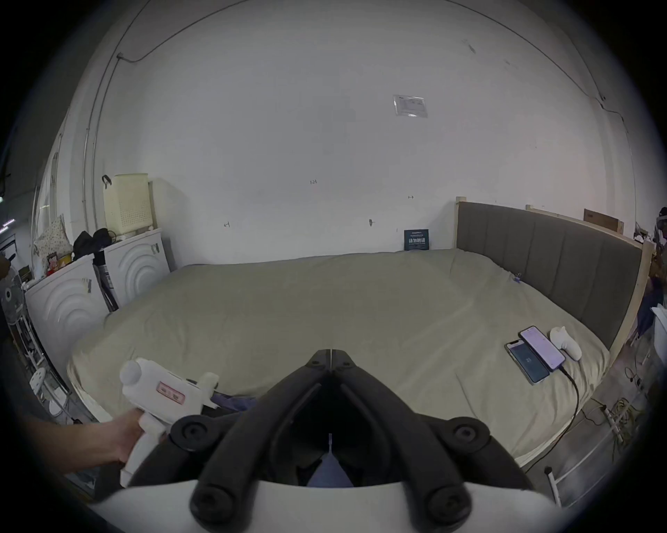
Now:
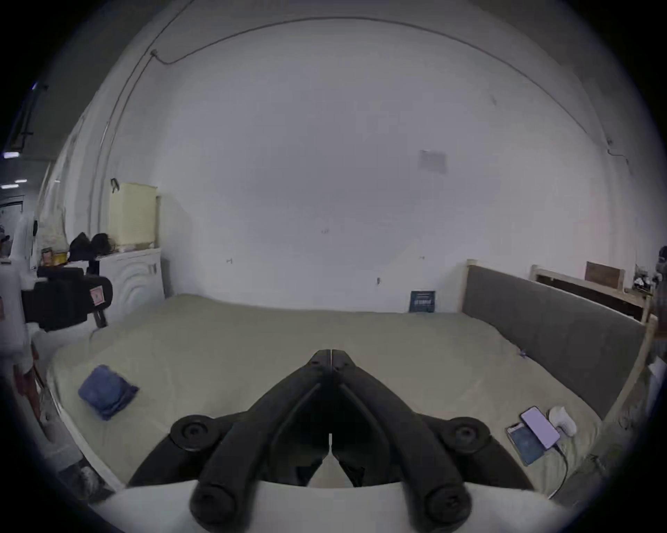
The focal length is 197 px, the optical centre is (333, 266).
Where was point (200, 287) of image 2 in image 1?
[202, 257]
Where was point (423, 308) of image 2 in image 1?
[417, 246]
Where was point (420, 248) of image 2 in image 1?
[408, 188]
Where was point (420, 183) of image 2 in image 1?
[400, 127]
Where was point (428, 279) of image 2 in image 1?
[420, 218]
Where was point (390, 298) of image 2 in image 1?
[383, 238]
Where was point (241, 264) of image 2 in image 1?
[238, 226]
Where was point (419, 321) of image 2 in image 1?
[413, 256]
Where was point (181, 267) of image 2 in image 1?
[181, 242]
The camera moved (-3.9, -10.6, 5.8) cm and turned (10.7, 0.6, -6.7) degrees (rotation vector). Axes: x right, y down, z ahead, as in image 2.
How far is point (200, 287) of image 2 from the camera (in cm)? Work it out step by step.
In image 1: (202, 257)
Lens distortion: too large to triangulate
Depth by eye: about 125.0 cm
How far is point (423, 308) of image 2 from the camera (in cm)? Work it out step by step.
In image 1: (417, 246)
Lens distortion: too large to triangulate
Depth by eye: about 120.1 cm
